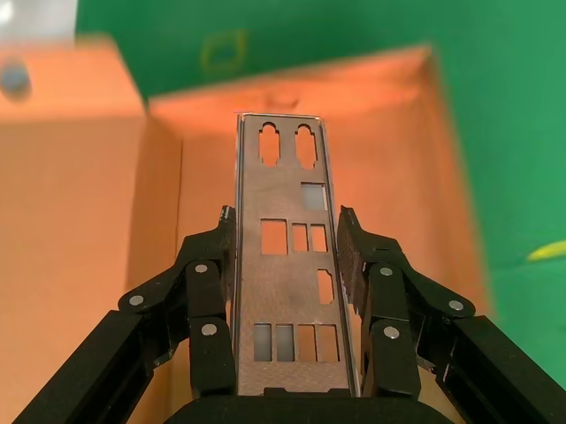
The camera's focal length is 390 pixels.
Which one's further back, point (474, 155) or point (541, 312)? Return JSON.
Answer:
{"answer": "point (474, 155)"}
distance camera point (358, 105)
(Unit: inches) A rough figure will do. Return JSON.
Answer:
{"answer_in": 11}
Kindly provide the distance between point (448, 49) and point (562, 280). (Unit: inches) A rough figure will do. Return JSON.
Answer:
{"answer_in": 7}
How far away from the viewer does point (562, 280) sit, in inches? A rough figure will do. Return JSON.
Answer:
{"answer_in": 9}
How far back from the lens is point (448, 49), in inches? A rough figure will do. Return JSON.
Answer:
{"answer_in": 11}
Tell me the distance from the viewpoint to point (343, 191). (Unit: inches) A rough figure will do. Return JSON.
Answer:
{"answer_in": 10}
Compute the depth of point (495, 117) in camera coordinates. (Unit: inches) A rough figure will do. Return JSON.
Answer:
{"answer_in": 10}
